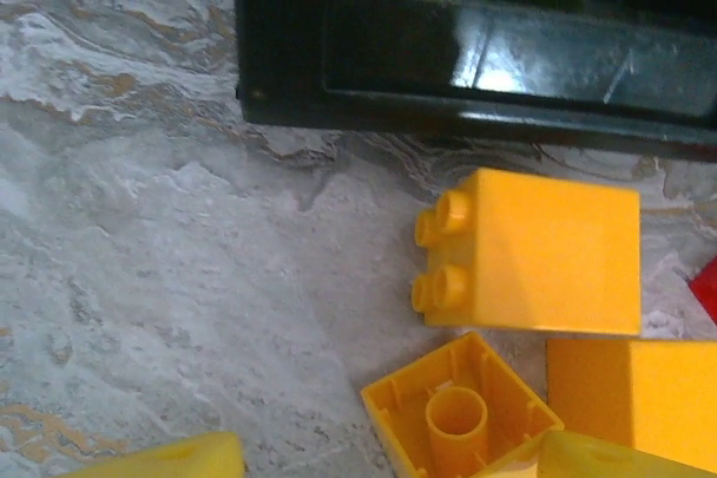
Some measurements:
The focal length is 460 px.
Question: Of the flat-faced brick at pixel (656,395) or the side-lying brick at pixel (544,253), which would a right-moving sweep hit last?
1: the flat-faced brick 2: the side-lying brick
Answer: 1

Question: After rotating the frame by 180°, which direction from the flat-faced brick at pixel (656,395), left or right, would you look to find the upturned yellow-orange studded plastic brick at pixel (460,444)?
1: left 2: right
Answer: 2

Question: Which side of the side-lying brick at pixel (544,253) would you tap to send it toward the middle of the picture, right or left?
1: right 2: left
Answer: 1

Question: If the photo were read like a map with north at the top, which of the side-lying brick at pixel (544,253) or the flat-faced brick at pixel (656,395) would be further north?
1: the side-lying brick 2: the flat-faced brick
Answer: 1

